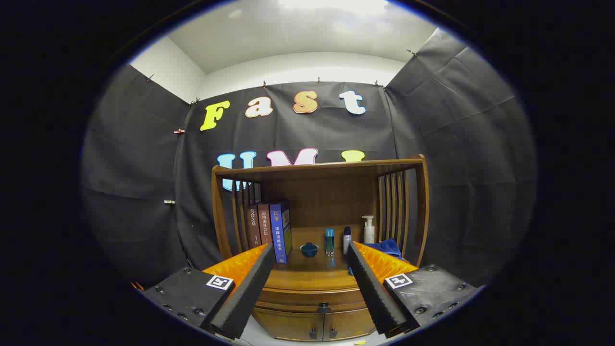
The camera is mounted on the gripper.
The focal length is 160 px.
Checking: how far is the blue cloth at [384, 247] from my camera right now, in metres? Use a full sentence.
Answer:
The blue cloth at [384, 247] is at a depth of 0.446 m.
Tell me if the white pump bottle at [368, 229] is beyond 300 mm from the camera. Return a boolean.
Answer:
True
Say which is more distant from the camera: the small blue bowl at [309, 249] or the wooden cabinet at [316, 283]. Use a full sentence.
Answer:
When the small blue bowl at [309, 249] and the wooden cabinet at [316, 283] are compared by camera distance, the farther is the small blue bowl.
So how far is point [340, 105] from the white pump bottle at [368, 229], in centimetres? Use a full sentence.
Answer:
Taking depth into account, point [340, 105] and the white pump bottle at [368, 229] are 109.1 cm apart.
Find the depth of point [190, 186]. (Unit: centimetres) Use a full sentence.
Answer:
The distance between the lens and point [190, 186] is 98.1 cm.
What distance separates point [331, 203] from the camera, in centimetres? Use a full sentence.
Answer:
The camera sees point [331, 203] at a depth of 68.0 cm.
